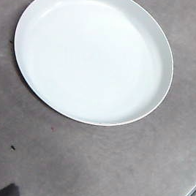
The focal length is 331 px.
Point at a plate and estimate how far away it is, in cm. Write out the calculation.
Location: (93, 53)
Endpoints: (19, 18), (167, 92)
Size in the image = √((167 - 19)² + (92 - 18)²) = 165 px
Real size ≈ 18.7 cm
Depth = focal length × real size / size in the image = 331 × 18.7 / 165 = 37.5 cm
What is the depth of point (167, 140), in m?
0.39
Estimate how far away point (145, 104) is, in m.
0.39
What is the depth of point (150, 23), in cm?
42.5
